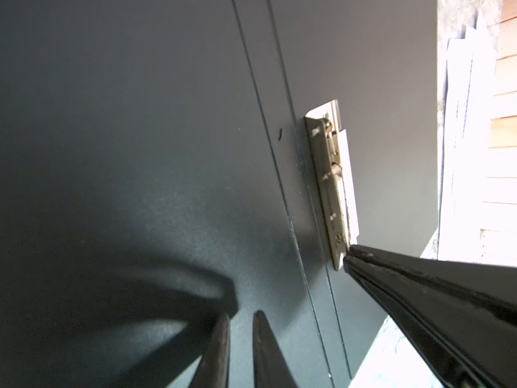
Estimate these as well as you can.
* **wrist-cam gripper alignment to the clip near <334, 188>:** right by 0.053 metres, up by 0.039 metres
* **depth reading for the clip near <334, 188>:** 0.119 metres
